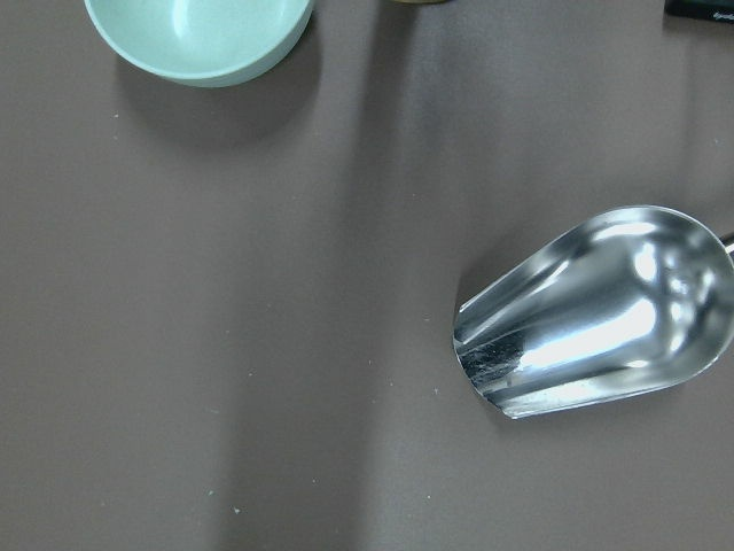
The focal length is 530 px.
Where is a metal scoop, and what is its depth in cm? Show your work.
Position in the image: (603, 310)
Edge pixels: (579, 224), (616, 400)
Span in the image = √((616 − 579)² + (400 − 224)²) = 180 px
Physical span ≈ 9.9 cm
Distance = focal length × physical span / span in the image = 530 × 9.9 / 180 = 29.1 cm
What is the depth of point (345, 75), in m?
0.334
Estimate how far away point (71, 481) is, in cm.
33.3
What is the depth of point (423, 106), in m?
0.329
